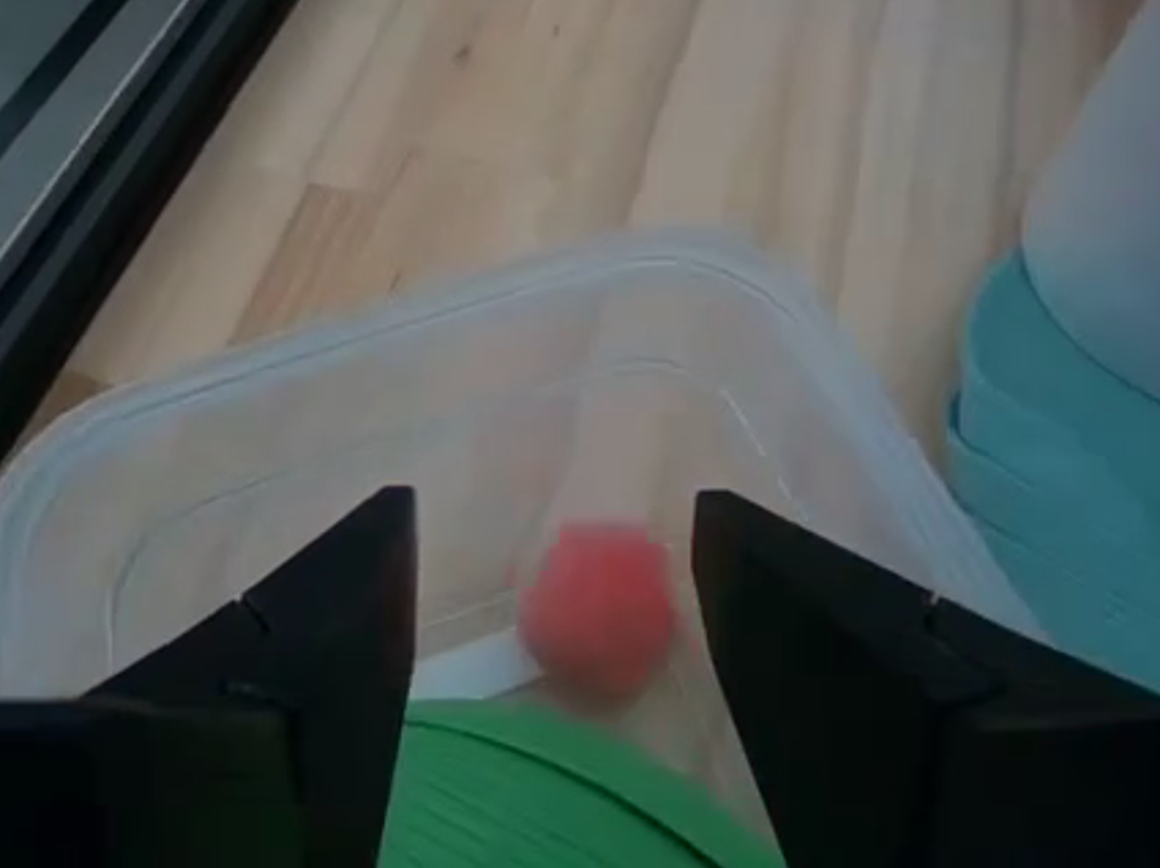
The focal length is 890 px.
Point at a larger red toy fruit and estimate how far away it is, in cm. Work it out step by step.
Location: (596, 601)
Edges: (596, 525), (596, 700)
Apparent size = 700 - 525 = 175 px
Physical size ≈ 3.5 cm
Depth = focal length × physical size / apparent size = 890 × 3.5 / 175 = 17.8 cm
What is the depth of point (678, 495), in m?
0.200
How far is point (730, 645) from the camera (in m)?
0.094
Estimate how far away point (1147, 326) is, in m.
0.192
